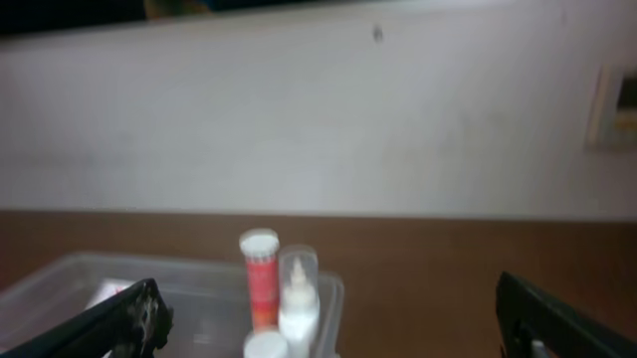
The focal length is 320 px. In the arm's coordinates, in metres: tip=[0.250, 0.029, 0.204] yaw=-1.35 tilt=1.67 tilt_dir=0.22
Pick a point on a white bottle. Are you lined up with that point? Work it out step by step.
White bottle: pixel (300, 309)
Where the gripper would land if it went straight down: below the picture
Gap right in the picture ~ -0.020 m
Gap up in the picture ~ 0.121 m
Picture right, in the arm's axes = (cos(yaw), sin(yaw)) = (cos(-1.35), sin(-1.35)) = (0.219, -0.976)
Picture up, in the arm's axes = (-sin(yaw), cos(yaw)) = (0.976, 0.219)
Move = gap right * picture right + gap up * picture up = -0.020 * (0.219, -0.976) + 0.121 * (0.976, 0.219) = (0.114, 0.046) m
Goal = tip + move = (0.250, 0.029) + (0.114, 0.046) = (0.364, 0.075) m
Distance to move = sqrt(0.114**2 + 0.046**2) = 0.123 m
Lined up (within 0.02 m)? 0.123 >= 0.02, so no
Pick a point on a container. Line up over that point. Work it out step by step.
Container: pixel (202, 286)
Where the gripper would land if it went straight down: below the picture
Gap right in the picture ~ -0.130 m
Gap up in the picture ~ 0.202 m
Picture right, in the arm's axes = (cos(yaw), sin(yaw)) = (cos(-1.35), sin(-1.35)) = (0.219, -0.976)
Picture up, in the arm's axes = (-sin(yaw), cos(yaw)) = (0.976, 0.219)
Move = gap right * picture right + gap up * picture up = -0.130 * (0.219, -0.976) + 0.202 * (0.976, 0.219) = (0.169, 0.171) m
Goal = tip + move = (0.250, 0.029) + (0.169, 0.171) = (0.419, 0.200) m
Distance to move = sqrt(0.169**2 + 0.171**2) = 0.240 m
Already lined up (within 0.02 m)? 0.240 >= 0.02, so no
